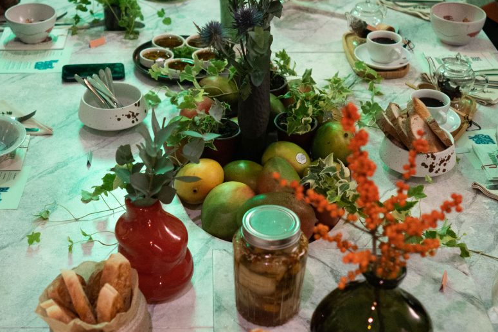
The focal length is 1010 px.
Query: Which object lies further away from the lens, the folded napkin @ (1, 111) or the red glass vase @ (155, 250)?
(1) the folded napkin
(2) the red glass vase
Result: 1
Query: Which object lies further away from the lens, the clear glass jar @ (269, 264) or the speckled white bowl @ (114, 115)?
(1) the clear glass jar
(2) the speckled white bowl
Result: 2
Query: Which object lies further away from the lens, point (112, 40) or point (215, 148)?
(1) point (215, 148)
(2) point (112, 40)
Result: 2
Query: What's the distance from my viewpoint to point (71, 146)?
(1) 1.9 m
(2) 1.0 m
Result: 1
